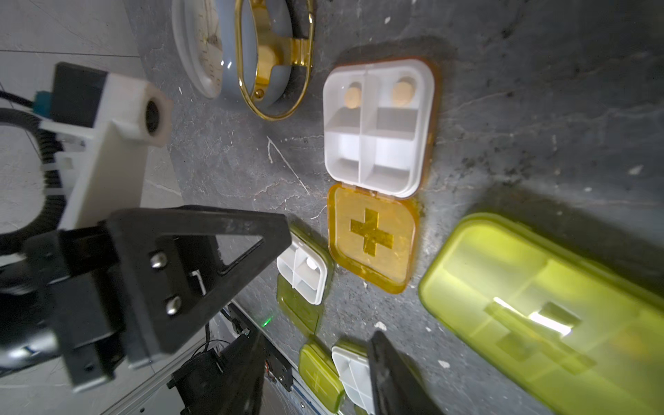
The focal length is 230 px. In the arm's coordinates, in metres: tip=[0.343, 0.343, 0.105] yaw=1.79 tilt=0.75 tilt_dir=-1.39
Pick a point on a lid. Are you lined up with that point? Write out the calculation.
Lid: at (563, 324)
Going straight down, the gripper lands at: (413, 245)
Offset right in the image ≈ 0.072 m
Offset up in the image ≈ 0.000 m
Image right, in the arm's axes = (cos(yaw), sin(yaw)) = (cos(1.79), sin(1.79)) = (-0.217, 0.976)
Image up, in the arm's axes = (-sin(yaw), cos(yaw)) = (-0.976, -0.217)
Move = offset right × image right + offset up × image up = 0.072 × (-0.217, 0.976) + 0.000 × (-0.976, -0.217) = (-0.016, 0.070) m
New position = tip + move = (0.343, 0.343) + (-0.016, 0.070) = (0.327, 0.413) m
Length of the move = √((-0.016)² + 0.070²) = 0.072 m
Lined up (within 0.02 m)? 0.072 ≥ 0.02, so no
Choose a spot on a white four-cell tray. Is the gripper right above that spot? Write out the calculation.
White four-cell tray: at (377, 134)
Going straight down, the gripper lands at: (413, 245)
Offset right in the image ≈ -0.025 m
Offset up in the image ≈ 0.065 m
Image right, in the arm's axes = (cos(yaw), sin(yaw)) = (cos(1.79), sin(1.79)) = (-0.217, 0.976)
Image up, in the arm's axes = (-sin(yaw), cos(yaw)) = (-0.976, -0.217)
Move = offset right × image right + offset up × image up = -0.025 × (-0.217, 0.976) + 0.065 × (-0.976, -0.217) = (-0.058, -0.039) m
New position = tip + move = (0.343, 0.343) + (-0.058, -0.039) = (0.285, 0.304) m
Length of the move = √((-0.058)² + (-0.039)²) = 0.070 m
Lined up (within 0.02 m)? 0.070 ≥ 0.02, so no
